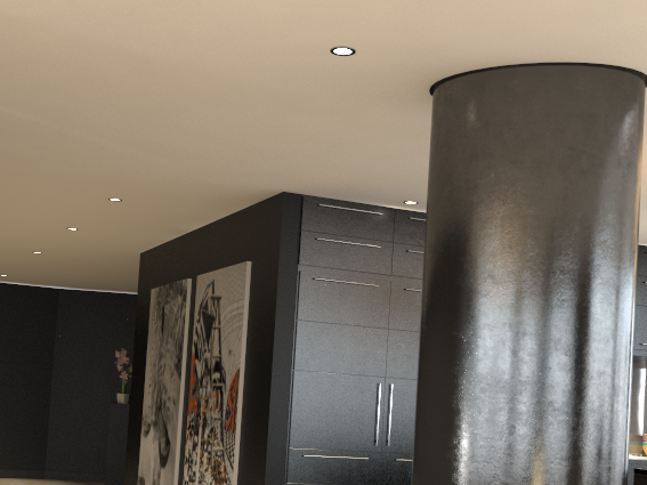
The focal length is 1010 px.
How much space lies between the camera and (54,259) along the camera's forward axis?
1118 cm

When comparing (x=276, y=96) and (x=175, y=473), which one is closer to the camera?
(x=276, y=96)

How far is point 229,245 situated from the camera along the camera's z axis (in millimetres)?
7782

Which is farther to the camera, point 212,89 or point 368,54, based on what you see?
point 212,89

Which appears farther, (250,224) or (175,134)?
(250,224)

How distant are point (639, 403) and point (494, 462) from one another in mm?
5323

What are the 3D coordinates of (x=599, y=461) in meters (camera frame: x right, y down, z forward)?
(1.09, 0.87, 3.98)

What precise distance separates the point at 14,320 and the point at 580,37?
452 inches

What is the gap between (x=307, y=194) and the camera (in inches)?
275

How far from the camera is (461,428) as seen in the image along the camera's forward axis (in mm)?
4103

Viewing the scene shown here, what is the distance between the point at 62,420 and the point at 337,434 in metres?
8.19

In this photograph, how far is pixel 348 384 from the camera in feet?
22.7

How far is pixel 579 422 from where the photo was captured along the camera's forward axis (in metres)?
3.99

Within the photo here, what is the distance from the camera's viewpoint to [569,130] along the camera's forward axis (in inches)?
164

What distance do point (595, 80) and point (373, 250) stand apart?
3.10 meters

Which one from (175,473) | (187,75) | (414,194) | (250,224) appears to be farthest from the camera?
(175,473)

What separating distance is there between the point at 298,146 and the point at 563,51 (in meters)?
1.97

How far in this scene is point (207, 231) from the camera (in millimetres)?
8335

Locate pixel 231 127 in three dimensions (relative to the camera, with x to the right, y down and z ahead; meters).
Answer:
(-0.49, -0.60, 5.41)

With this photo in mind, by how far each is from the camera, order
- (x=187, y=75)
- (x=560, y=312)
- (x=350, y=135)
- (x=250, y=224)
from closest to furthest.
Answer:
(x=560, y=312) → (x=187, y=75) → (x=350, y=135) → (x=250, y=224)

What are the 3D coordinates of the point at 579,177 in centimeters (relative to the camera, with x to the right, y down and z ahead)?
(102, -25, 414)

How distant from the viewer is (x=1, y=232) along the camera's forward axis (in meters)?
9.41

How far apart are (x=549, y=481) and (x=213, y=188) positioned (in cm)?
368
